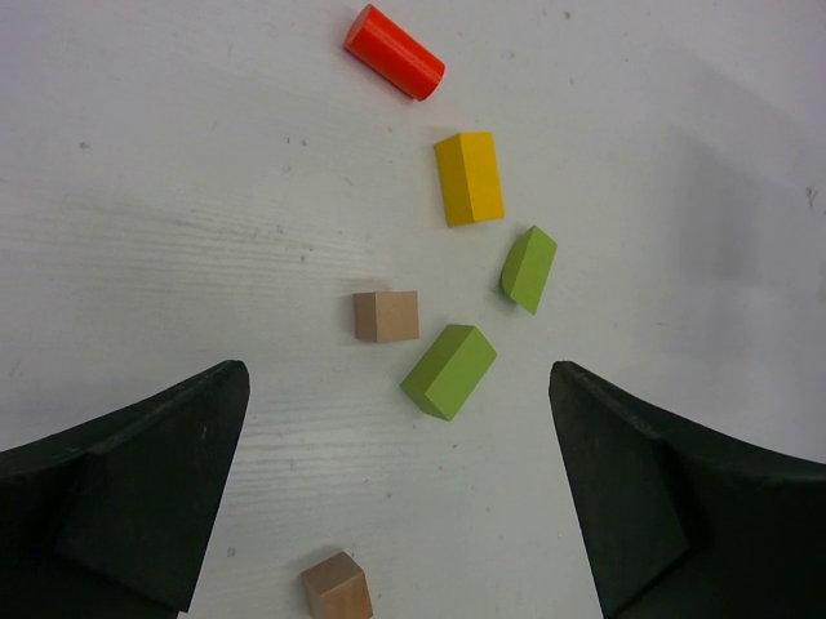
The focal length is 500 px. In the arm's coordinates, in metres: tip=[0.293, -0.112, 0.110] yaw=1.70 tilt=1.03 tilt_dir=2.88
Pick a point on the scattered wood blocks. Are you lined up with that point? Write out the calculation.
Scattered wood blocks: pixel (448, 372)
Spot straight below the gripper: (276, 378)
Gap right in the picture ≈ 0.087 m
Gap up in the picture ≈ 0.002 m
Picture right, in the arm's axes = (cos(yaw), sin(yaw)) = (cos(1.70), sin(1.70)) = (-0.129, 0.992)
Picture up, in the arm's axes = (-sin(yaw), cos(yaw)) = (-0.992, -0.129)
Move = gap right × picture right + gap up × picture up = 0.087 × (-0.129, 0.992) + 0.002 × (-0.992, -0.129) = (-0.013, 0.086) m
Target = tip + move = (0.293, -0.112) + (-0.013, 0.086) = (0.280, -0.026) m
Length of the move = √((-0.013)² + 0.086²) = 0.087 m
Lined up (within 0.02 m)? 0.087 ≥ 0.02, so no
